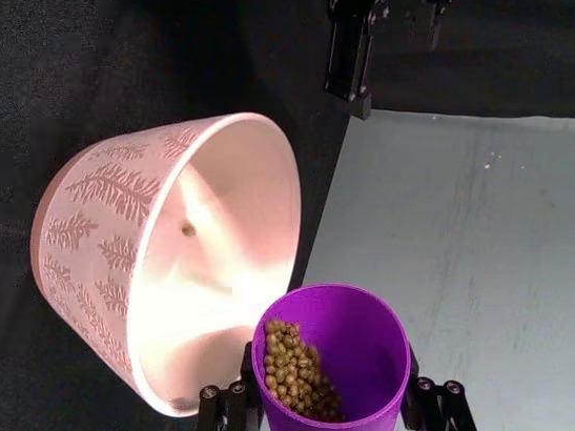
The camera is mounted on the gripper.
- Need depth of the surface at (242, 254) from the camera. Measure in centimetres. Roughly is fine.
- 26 cm
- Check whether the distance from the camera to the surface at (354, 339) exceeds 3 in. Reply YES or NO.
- YES
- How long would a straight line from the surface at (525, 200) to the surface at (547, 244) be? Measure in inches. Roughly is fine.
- 3 in
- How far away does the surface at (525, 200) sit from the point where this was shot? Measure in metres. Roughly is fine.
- 0.71 m
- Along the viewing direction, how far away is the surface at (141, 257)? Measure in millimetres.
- 136 mm
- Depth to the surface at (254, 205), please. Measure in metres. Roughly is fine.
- 0.25 m
